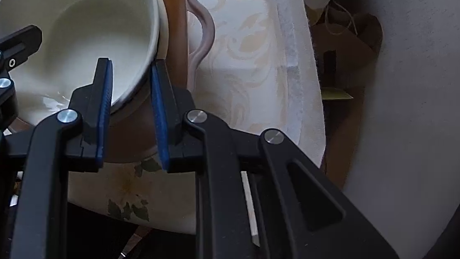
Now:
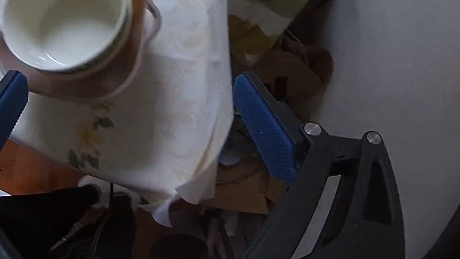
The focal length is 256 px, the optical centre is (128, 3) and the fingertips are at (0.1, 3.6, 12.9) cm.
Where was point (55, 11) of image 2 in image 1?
[61, 34]
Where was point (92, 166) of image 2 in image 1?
[141, 218]
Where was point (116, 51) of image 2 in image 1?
[156, 74]
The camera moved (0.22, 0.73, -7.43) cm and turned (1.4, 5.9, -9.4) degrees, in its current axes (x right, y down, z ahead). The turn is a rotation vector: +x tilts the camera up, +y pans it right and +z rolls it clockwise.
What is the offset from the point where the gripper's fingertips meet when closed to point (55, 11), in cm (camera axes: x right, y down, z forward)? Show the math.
In image 1: (61, 34)
Lens distortion: small
With the camera's turn undone = (61, 34) rotated by (-1.4, -5.9, 9.4) degrees = (27, 28)
Shift in x = 27 − 55 = -28 px
Pixels from centre = 27 − 128 = -101 px
Depth = (focal length × move right − pixels from centre × move ahead) ÷ shift = (256 × 0.22 − (-101) × (-7.43)) ÷ (-28) = (56.32 − 750.43) ÷ (-28) = -694.11 ÷ (-28) = 24.8 cm
Right of the camera ≈ -7.3 cm
Down from the camera ≈ 0.8 cm
From the fingertips = (right, down, depth) − fingertips = (-7.3, 0.8, 24.8) − (0.1, 3.6, 12.9) = (-7.4, -2.8, 11.9) cm
If I closed now, would that point be between the fingertips? no
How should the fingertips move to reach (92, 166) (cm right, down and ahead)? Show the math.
In image 1: (141, 218)
Lens distortion: too large to triangulate
Depth ≈ 21.9 cm
Right of the camera ≈ -3.6 cm
Down from the camera ≈ 16.5 cm
From the fingertips = (right, down, depth) − fingertips = (-3.6, 16.5, 21.9) − (0.1, 3.6, 12.9) = (-3.7, 12.9, 9.0) cm
If I closed now, would that point be between the fingertips? no
